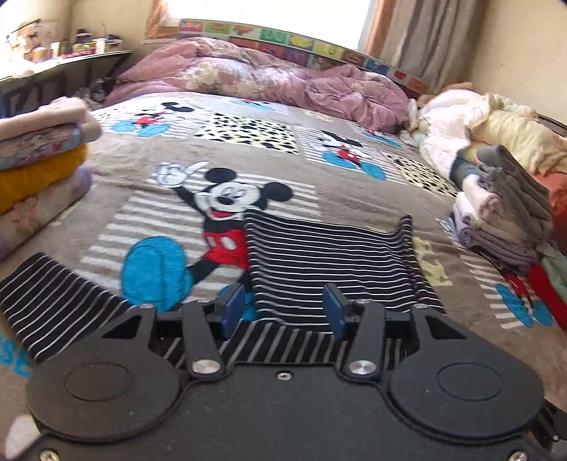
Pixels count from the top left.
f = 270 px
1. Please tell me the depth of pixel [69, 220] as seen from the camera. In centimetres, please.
27.6 cm
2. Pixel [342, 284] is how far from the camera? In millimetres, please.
299 mm
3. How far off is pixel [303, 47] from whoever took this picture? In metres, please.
1.332 m
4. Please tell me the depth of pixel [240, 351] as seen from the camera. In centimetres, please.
19.0 cm
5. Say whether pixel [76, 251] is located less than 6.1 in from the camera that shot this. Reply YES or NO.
NO
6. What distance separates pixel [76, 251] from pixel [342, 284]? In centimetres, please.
32.2 cm
